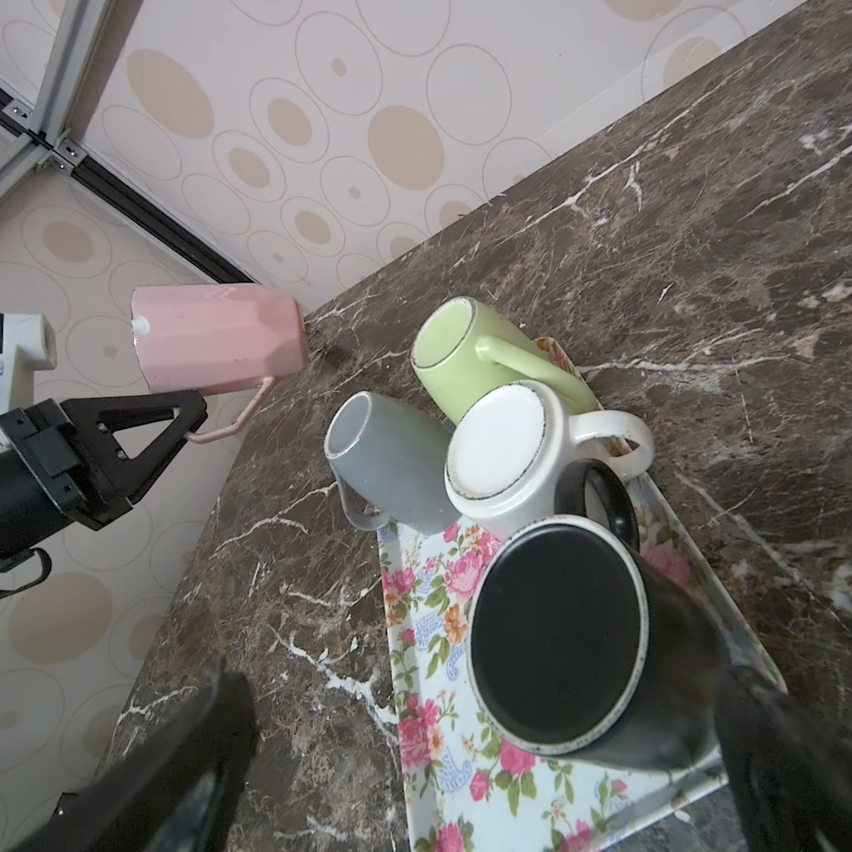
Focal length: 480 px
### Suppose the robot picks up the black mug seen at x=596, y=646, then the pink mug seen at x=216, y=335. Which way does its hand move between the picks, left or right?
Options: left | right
left

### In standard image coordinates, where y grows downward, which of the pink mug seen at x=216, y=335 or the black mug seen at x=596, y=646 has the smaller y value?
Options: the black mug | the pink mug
the pink mug

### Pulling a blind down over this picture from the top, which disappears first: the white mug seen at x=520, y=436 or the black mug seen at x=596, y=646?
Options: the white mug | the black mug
the white mug

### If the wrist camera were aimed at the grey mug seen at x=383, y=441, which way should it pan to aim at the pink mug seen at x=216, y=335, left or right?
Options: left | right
left

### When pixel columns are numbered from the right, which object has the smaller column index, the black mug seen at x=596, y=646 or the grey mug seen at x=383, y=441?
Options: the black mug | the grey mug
the black mug

